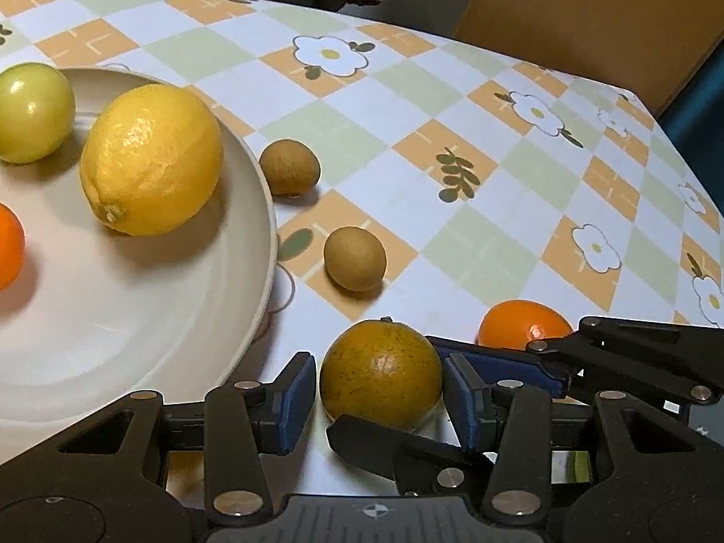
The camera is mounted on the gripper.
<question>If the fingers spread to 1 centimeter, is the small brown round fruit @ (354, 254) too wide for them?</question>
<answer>yes</answer>
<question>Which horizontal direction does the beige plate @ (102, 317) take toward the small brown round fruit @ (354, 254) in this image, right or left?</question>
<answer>right</answer>
